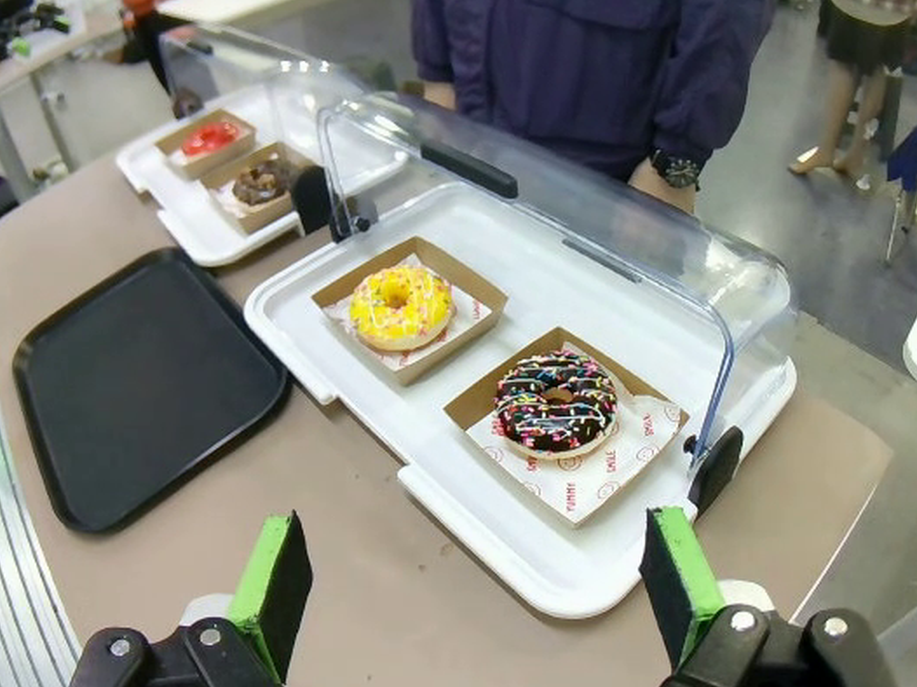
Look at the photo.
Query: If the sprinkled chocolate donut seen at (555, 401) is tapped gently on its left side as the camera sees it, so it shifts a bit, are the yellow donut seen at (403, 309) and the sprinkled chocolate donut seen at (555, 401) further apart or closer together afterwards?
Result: further apart
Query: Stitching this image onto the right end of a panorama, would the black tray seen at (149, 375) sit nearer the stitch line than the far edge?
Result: yes
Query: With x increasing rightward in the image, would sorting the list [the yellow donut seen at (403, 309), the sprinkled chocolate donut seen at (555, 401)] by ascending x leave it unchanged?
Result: yes
